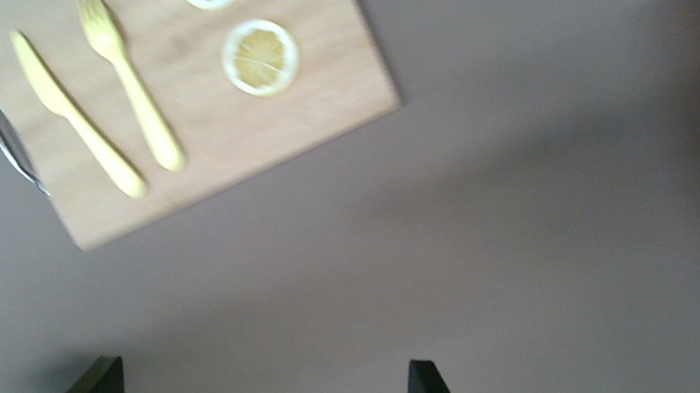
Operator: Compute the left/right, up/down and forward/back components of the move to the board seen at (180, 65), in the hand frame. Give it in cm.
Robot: Left: 8.9 cm, up: 13.8 cm, forward: 26.1 cm
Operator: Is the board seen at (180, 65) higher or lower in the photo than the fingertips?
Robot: Higher
